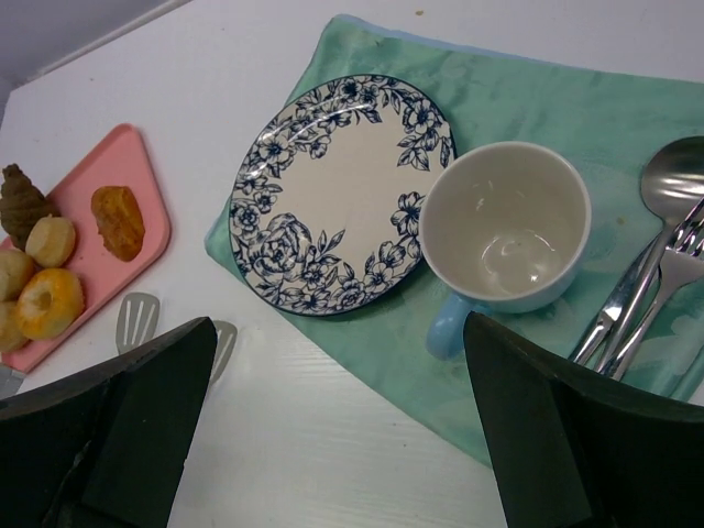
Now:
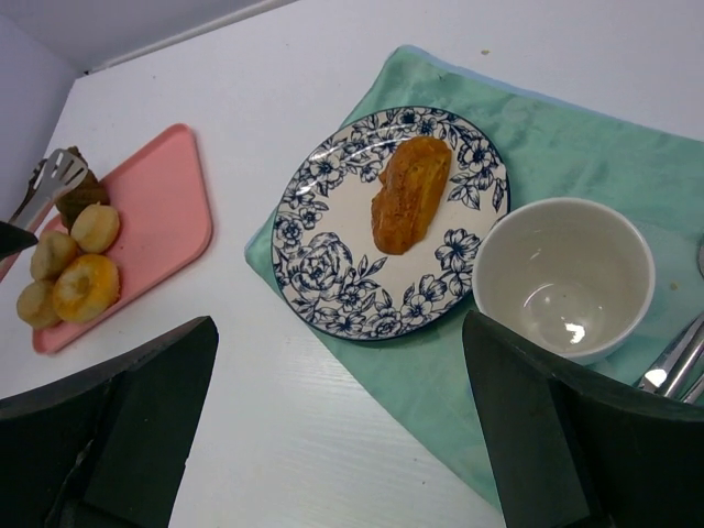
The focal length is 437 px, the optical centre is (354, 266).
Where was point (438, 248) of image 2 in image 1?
[393, 214]
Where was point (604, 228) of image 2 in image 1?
[541, 169]
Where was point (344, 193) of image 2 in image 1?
[296, 171]
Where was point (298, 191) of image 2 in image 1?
[250, 176]
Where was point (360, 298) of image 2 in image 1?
[323, 274]
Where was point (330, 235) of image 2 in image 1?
[287, 216]
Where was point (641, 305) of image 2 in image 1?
[581, 238]
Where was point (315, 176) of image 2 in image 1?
[265, 159]
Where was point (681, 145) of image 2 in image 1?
[614, 82]
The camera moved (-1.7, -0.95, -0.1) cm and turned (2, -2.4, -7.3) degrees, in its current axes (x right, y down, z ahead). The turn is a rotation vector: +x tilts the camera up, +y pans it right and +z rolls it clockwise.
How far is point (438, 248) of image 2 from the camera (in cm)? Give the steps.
Match in image 1: (393, 214)
Lens distortion: small
Corrected for the turn = (393, 214) rotated by (-2, 2.4, 7.3) degrees = (417, 236)
Shift in x = 417 - 438 = -21 px
Pixels from centre = 417 - 354 = 63 px
Depth = (focal length * move right - pixels from centre * move ahead) / shift = (437 * (-1.7) - 63 * (-0.1)) / (-21) = (-742.9 - (-6.3)) / (-21) = -736.6 / (-21) = 35.1 cm
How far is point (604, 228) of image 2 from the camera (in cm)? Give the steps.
Match in image 1: (541, 169)
Lens distortion: small
Corrected for the turn = (541, 169) rotated by (-2, 2.4, 7.3) degrees = (572, 209)
Shift in x = 572 - 604 = -32 px
Pixels from centre = 572 - 354 = 218 px
Depth = (focal length * move right - pixels from centre * move ahead) / shift = (437 * (-1.7) - 218 * (-0.1)) / (-32) = (-742.9 - (-21.8)) / (-32) = -721.1 / (-32) = 22.5 cm
